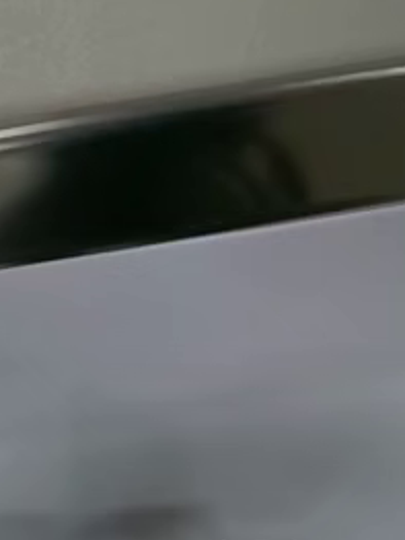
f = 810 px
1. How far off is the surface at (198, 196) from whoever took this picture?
6.8 cm.
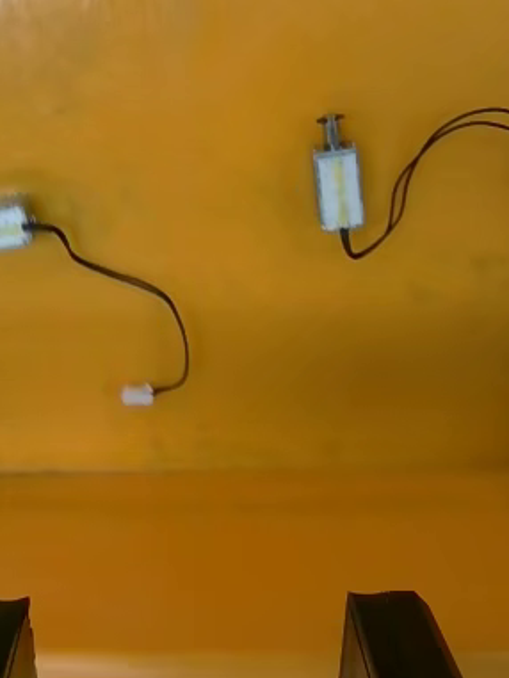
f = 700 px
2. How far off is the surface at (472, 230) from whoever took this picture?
19.4 cm.
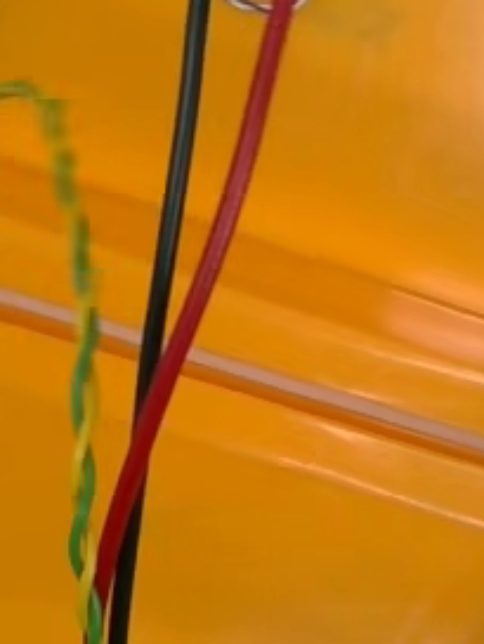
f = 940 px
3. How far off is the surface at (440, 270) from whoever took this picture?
27.8 cm.
